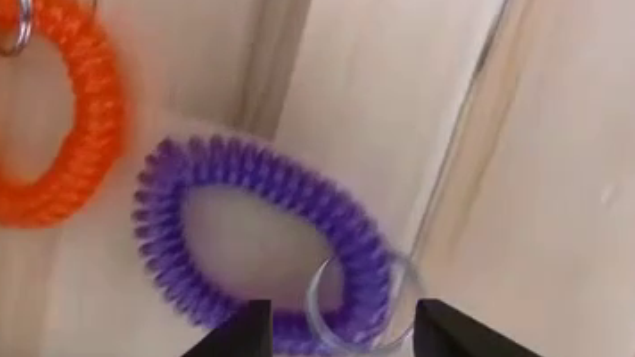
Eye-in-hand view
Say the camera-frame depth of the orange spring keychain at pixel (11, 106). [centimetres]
approximately 13.2 cm
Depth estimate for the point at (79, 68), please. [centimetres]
approximately 12.2 cm
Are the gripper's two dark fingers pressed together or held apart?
The two dark fingers are held apart.
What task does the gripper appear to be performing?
Grasping a keychain by its ring
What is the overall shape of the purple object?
A coiled oval loop
